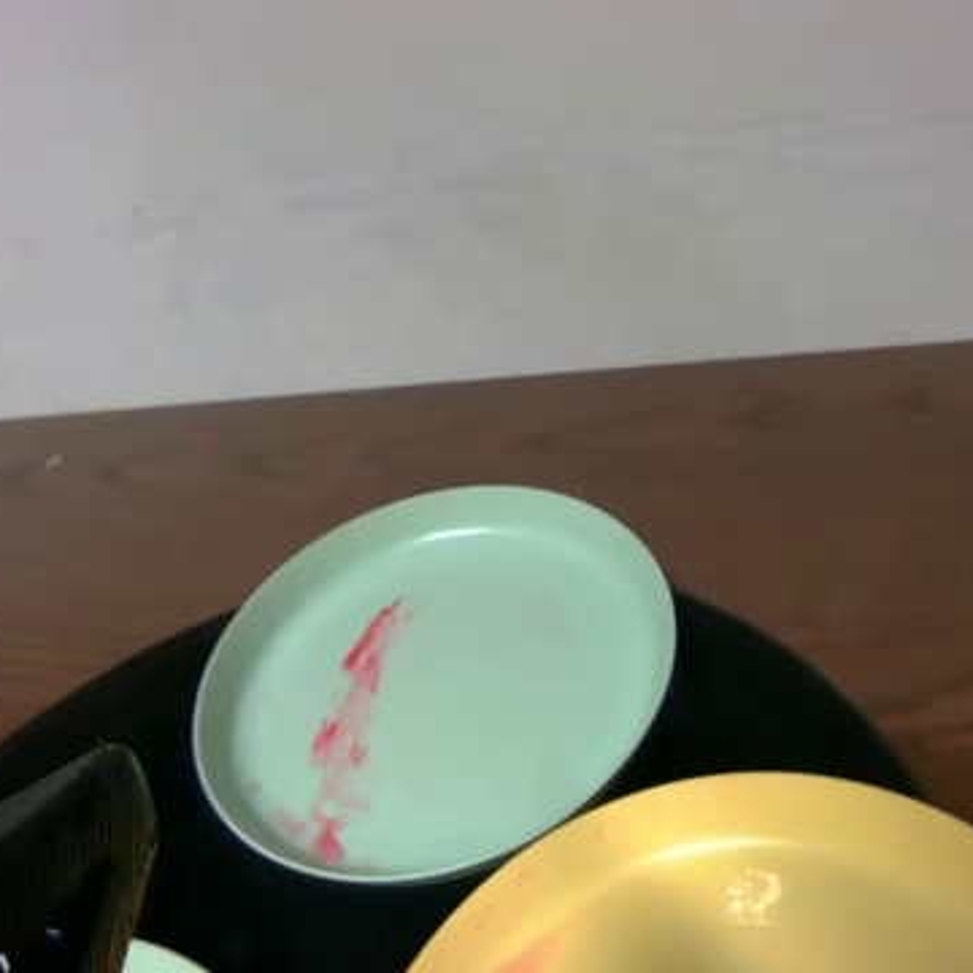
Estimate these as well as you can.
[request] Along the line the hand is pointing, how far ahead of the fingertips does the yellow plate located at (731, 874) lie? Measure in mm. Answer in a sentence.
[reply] It's 110 mm.
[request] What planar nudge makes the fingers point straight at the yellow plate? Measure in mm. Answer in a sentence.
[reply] Shift 49 mm to the right and 135 mm down.
